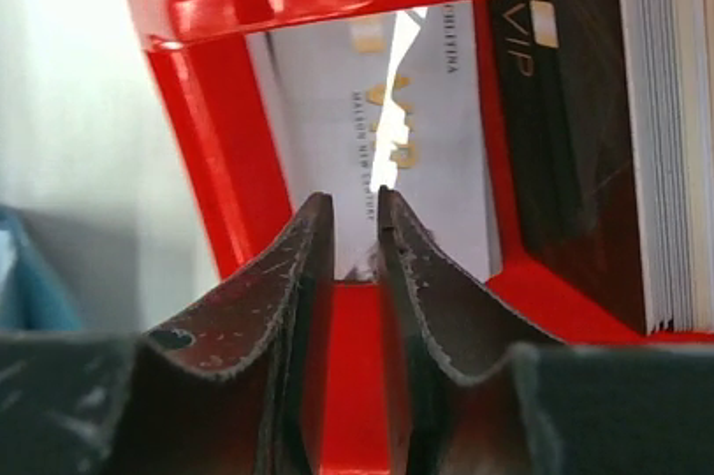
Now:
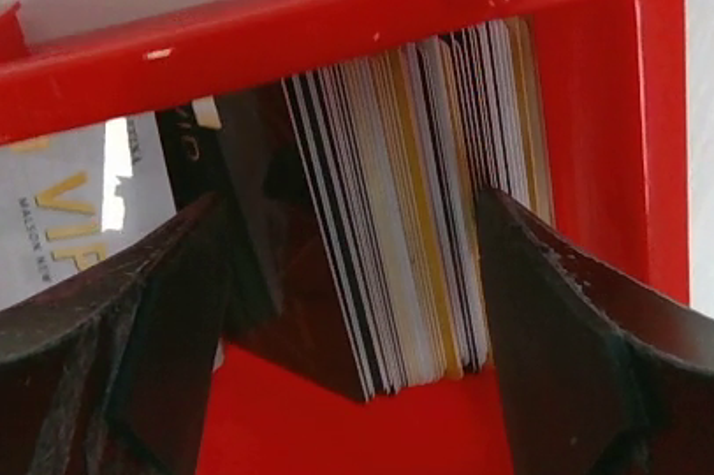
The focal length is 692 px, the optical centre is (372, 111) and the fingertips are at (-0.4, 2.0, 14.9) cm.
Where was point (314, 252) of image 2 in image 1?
[623, 177]
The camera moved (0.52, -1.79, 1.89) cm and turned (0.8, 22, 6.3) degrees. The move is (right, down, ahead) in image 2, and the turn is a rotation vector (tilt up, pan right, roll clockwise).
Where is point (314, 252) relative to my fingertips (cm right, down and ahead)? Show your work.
Same point in image 1: (623, 177)
Lens distortion: small
Without the rotation = (623, 177) rotated by (-0.8, -22, -6.3) degrees = (353, 170)
Disparity in y = 170 - 252 = -82 px
Pixels from centre = 170 - 111 = 59 px
Depth = (focal length * move down - pixels from centre * move ahead) / disparity = (692 * (-1.79) - 59 * 1.89) / (-82) = (-1238.68 - 111.51) / (-82) = -1350.19 / (-82) = 16.5 cm
Right of the camera = (x - centre x) * depth / focal length = (314 - 372) * 16.5 / 692 = -1.4 cm
Down from the camera = (y - centre y) * depth / focal length = (252 - 111) * 16.5 / 692 = 3.4 cm
Offset = (right, down, depth) - fingertips = (-1.4, 3.4, 16.5) - (-0.4, 2.0, 14.9) = (-1.0, 1.4, 1.6) cm
Would closing now pinch that exact spot? no
